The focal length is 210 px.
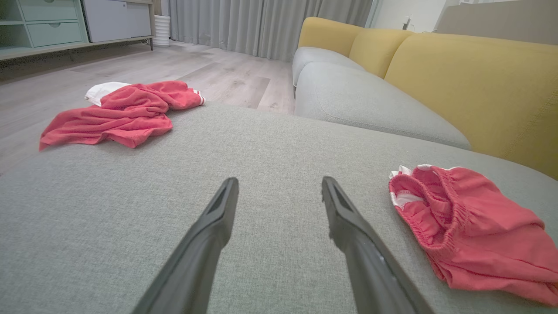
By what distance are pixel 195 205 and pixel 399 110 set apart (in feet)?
2.462

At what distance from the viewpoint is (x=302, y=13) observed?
3.090 meters

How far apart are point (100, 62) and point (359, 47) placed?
2.432 metres

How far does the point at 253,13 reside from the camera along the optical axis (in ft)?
10.245

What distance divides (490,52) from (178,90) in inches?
41.81

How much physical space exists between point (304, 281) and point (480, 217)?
18.5cm

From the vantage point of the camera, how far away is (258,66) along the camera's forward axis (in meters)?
2.784

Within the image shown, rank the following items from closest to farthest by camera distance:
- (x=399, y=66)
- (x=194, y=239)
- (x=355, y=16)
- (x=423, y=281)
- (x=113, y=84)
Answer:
(x=194, y=239)
(x=423, y=281)
(x=113, y=84)
(x=399, y=66)
(x=355, y=16)

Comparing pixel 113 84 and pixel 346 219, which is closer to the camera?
pixel 346 219

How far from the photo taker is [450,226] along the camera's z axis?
21.2 cm

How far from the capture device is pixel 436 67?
1002mm

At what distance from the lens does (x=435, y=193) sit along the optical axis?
0.238 meters

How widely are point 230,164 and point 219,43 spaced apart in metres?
3.788

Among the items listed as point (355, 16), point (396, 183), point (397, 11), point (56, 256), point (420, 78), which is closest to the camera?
point (56, 256)

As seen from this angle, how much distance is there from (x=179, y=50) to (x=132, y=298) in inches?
127.92

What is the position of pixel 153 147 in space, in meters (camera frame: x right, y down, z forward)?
(-0.172, -0.027, 0.289)

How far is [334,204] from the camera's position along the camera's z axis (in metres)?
0.085

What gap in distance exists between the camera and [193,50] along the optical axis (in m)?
2.896

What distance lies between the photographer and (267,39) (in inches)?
130.26

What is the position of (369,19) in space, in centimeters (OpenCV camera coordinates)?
(127.0, -206.9, 291.9)

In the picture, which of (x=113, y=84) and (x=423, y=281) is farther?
(x=113, y=84)

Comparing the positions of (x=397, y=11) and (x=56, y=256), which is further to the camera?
(x=397, y=11)

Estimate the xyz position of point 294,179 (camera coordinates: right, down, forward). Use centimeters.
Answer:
(2.0, 1.7, 27.3)
